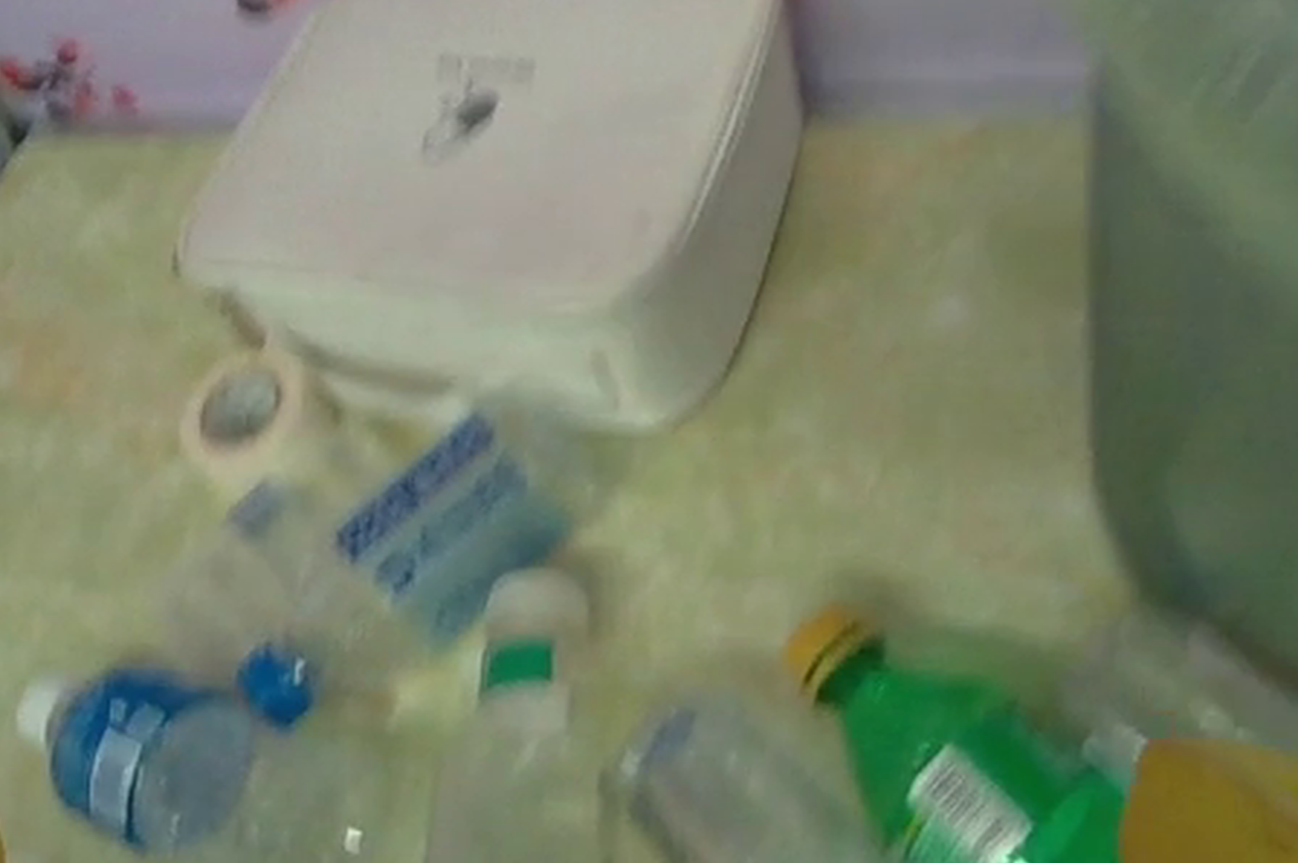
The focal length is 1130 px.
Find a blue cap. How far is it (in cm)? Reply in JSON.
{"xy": [273, 679], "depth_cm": 43.8}
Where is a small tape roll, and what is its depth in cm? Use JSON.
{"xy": [259, 424], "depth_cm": 52.9}
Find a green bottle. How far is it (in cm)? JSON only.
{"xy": [995, 815], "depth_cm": 31.5}
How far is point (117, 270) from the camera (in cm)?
68.4
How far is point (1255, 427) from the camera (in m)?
0.255
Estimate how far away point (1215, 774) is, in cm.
8.0
